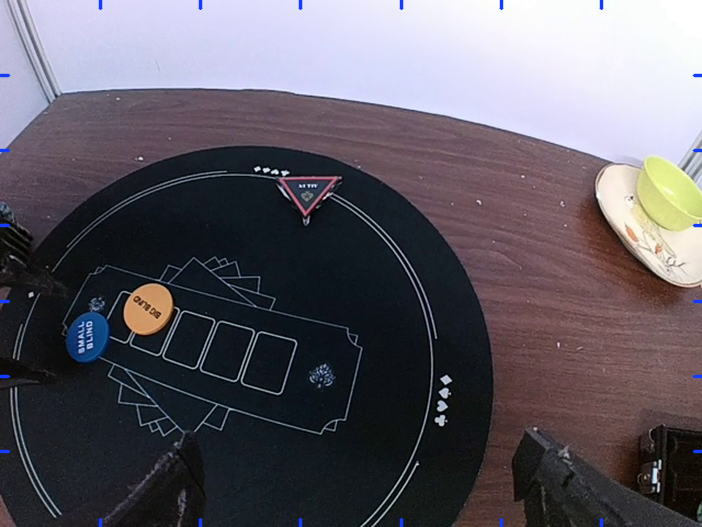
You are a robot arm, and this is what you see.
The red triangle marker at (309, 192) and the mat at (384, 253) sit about 4 in from each other.
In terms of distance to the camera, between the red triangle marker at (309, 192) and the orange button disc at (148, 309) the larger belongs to the red triangle marker.
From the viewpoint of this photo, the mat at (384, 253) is 13 in away.
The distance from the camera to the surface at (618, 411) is 10 in.
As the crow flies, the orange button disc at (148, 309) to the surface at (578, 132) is 23 in.
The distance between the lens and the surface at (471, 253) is 14 in.
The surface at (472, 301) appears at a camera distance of 12 in.
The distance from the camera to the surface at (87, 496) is 8 in.
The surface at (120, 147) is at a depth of 17 in.
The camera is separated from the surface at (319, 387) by 10 in.
